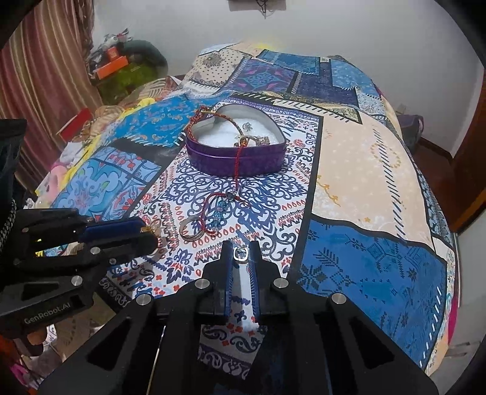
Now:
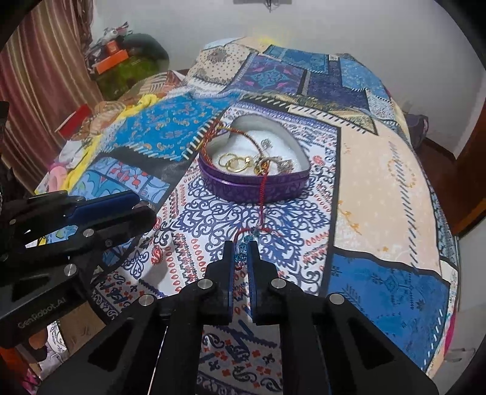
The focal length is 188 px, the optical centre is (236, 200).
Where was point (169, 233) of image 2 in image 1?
[156, 203]
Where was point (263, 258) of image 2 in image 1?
[240, 220]
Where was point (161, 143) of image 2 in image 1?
[155, 134]
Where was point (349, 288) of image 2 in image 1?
[326, 250]
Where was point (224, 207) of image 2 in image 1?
[207, 180]
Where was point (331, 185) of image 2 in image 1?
[310, 163]
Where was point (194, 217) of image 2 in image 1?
[179, 188]
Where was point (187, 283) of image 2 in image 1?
[169, 247]
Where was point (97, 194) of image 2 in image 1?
[95, 177]
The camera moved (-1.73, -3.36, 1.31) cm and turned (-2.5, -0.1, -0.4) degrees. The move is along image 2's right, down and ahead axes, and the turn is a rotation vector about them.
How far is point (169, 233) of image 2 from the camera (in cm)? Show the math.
In image 1: (156, 203)
Lens distortion: too large to triangulate
Depth by eye: about 15.5 cm
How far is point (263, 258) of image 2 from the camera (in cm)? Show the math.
In image 1: (240, 220)
Lens distortion: small
Corrected for the turn = (240, 220) rotated by (2.5, 0.1, 0.4) degrees = (240, 212)
Disparity in y = 212 - 258 = -46 px
Pixels from centre = 212 - 200 = 12 px
Depth = (focal length * move down - pixels from centre * move ahead) / disparity = (188 * (-3.36) - 12 * 1.31) / (-46) = (-631.68 - 15.72) / (-46) = -647.4 / (-46) = 14.1 cm
